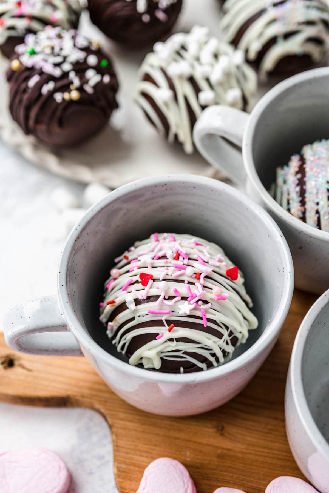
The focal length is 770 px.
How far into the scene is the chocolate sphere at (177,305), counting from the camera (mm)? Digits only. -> 321
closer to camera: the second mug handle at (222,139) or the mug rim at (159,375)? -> mug rim
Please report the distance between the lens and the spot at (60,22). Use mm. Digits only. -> 464
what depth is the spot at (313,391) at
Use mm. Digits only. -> 329
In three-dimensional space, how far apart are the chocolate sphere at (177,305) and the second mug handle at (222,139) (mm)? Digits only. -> 94
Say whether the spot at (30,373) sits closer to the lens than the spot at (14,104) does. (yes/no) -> Yes
